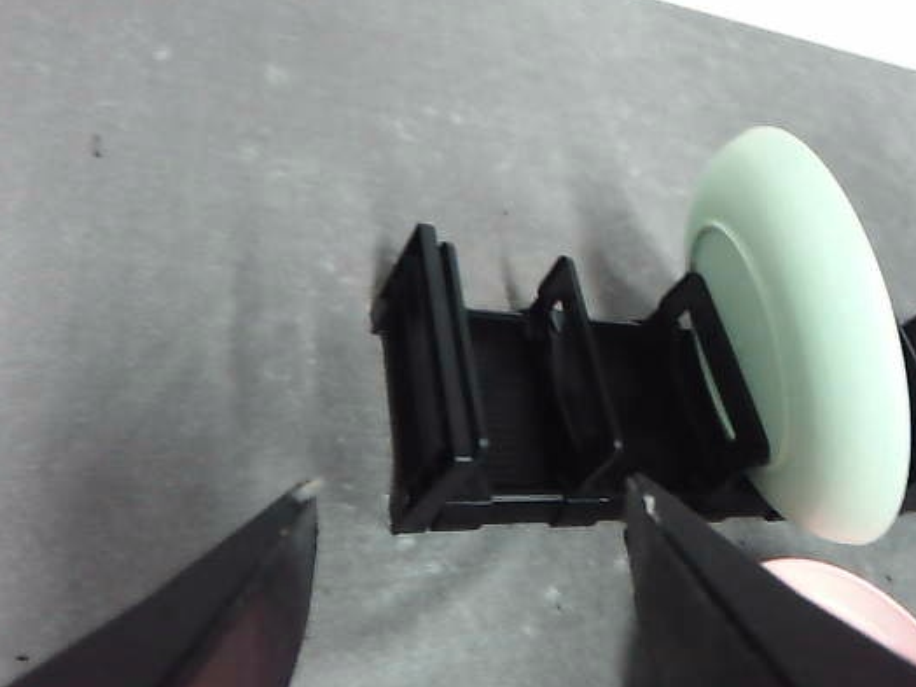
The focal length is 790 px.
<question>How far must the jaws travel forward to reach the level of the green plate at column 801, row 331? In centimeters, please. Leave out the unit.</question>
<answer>18.0</answer>
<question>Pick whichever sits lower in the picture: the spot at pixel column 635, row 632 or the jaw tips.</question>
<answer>the spot at pixel column 635, row 632</answer>
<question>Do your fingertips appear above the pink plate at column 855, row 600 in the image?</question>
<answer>yes</answer>
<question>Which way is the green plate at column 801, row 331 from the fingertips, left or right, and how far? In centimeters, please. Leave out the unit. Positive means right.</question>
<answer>12.5</answer>
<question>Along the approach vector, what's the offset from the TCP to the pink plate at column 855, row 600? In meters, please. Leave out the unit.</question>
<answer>0.228</answer>
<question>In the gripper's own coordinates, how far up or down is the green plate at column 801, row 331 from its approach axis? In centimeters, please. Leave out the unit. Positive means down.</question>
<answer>4.3</answer>
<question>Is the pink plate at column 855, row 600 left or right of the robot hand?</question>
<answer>right</answer>
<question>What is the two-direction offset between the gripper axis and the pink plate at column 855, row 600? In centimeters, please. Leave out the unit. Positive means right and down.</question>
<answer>(19.5, 21.1)</answer>
